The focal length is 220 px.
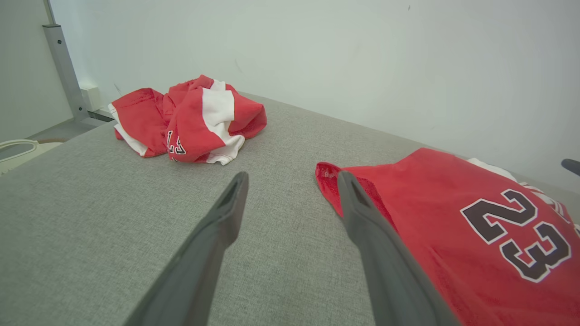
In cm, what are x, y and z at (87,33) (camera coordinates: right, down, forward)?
(-67.5, -46.5, 67.0)

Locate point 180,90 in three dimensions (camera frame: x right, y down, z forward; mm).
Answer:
(-168, -126, 326)

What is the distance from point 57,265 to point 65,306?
36 mm

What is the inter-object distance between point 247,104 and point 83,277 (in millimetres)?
231

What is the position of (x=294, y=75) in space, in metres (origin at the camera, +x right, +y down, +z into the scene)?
(0.010, -0.277, 0.613)

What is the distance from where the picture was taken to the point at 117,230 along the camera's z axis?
0.624 feet

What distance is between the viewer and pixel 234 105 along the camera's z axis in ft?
0.88

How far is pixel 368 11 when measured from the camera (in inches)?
19.85

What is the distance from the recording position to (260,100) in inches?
19.18

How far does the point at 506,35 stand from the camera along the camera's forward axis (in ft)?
1.52

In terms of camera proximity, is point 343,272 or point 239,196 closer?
point 239,196

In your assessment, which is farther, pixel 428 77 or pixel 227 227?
pixel 428 77

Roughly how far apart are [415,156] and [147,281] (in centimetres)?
35.5

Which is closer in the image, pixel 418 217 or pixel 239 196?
pixel 239 196

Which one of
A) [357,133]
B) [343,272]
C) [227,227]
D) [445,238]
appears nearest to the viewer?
[227,227]

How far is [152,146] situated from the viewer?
260 mm

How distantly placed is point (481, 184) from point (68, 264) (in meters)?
0.43

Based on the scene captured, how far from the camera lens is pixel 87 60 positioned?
2.360 feet

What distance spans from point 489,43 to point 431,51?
0.13 metres

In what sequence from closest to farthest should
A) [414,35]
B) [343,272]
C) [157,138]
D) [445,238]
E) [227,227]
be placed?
[227,227], [343,272], [445,238], [157,138], [414,35]

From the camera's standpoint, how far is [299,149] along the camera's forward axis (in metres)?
0.32

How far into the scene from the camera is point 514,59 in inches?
18.94

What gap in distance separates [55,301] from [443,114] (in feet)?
2.54
